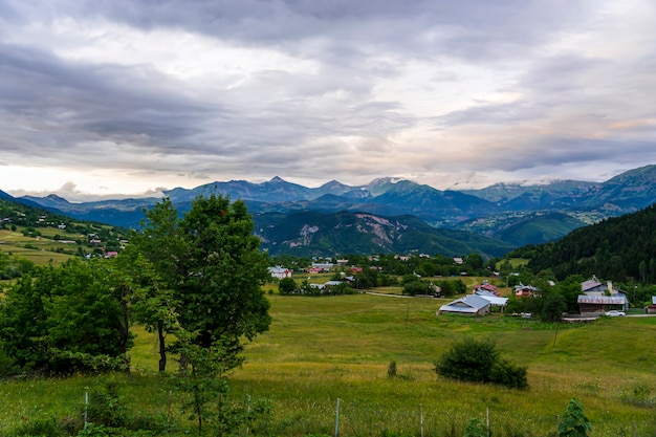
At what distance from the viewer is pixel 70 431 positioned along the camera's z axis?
13.3 meters

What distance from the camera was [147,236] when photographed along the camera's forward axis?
24125 mm

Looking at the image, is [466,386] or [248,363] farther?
[248,363]

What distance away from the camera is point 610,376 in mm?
36469

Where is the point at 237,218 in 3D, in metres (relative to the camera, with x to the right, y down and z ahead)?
(-5.56, 0.00, 25.84)

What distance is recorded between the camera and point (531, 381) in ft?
96.4

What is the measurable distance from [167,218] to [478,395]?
1983 centimetres

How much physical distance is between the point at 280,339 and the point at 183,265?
130ft

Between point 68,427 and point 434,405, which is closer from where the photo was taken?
point 68,427

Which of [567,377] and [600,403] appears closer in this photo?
[600,403]

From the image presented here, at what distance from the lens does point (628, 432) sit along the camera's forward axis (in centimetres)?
1591

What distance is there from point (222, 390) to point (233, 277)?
1229 cm

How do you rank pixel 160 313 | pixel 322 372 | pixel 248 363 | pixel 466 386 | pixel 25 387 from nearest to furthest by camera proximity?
1. pixel 160 313
2. pixel 25 387
3. pixel 466 386
4. pixel 322 372
5. pixel 248 363

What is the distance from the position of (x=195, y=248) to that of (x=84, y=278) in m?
6.26

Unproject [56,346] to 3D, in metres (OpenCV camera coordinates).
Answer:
(-14.50, 6.82, 22.45)

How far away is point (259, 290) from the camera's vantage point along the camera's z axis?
25.0 meters

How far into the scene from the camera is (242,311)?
23.8 m

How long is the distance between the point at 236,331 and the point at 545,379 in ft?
75.6

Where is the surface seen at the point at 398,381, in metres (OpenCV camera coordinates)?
(4.26, 9.85, 25.38)

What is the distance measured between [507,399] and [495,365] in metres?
4.84

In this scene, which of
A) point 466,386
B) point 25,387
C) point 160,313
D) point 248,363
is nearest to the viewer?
point 160,313

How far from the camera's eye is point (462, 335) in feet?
217

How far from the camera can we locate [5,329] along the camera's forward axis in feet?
73.9
